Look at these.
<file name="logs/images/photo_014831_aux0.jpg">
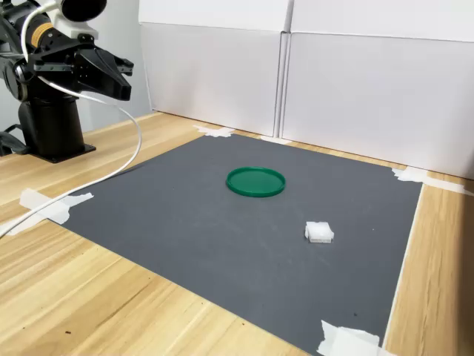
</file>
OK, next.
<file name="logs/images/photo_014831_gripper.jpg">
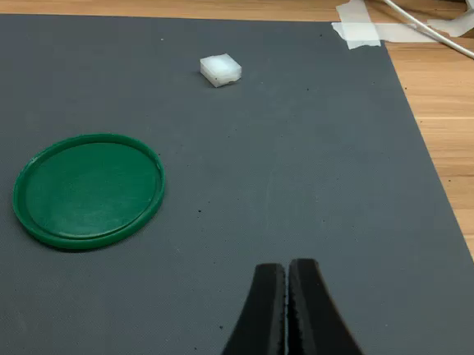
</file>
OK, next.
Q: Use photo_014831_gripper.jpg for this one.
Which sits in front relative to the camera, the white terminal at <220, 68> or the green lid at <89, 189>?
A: the green lid
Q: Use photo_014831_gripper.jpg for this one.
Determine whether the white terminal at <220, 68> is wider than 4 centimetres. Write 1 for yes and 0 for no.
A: 0
